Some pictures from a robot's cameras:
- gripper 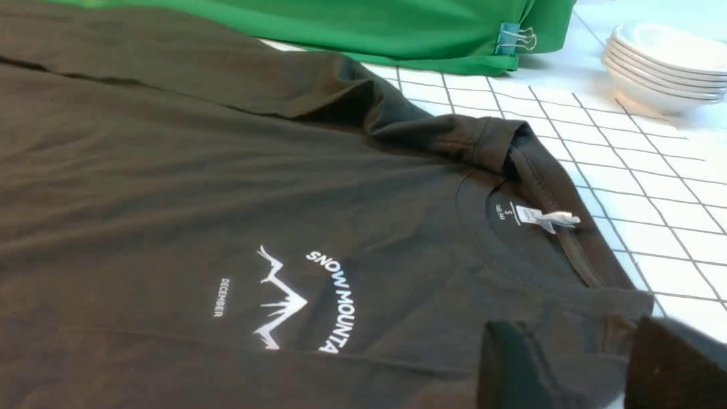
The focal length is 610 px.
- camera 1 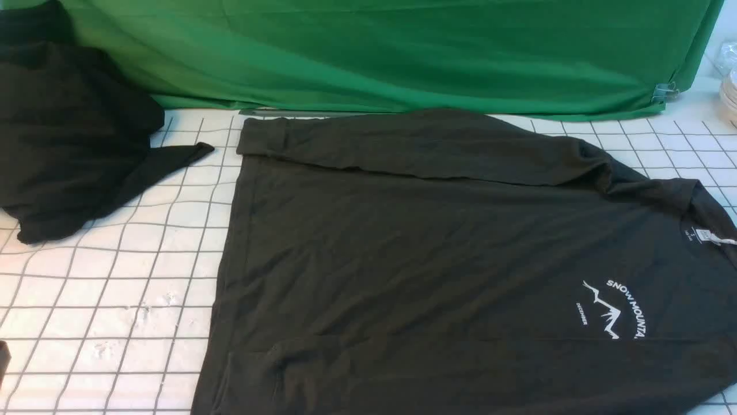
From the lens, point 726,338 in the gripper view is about 375 mm away.
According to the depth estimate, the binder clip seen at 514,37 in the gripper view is 622 mm from the camera.
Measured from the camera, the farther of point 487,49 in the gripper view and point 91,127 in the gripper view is point 487,49 in the gripper view.
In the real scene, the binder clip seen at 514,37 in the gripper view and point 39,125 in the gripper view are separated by 443 mm, point to point.
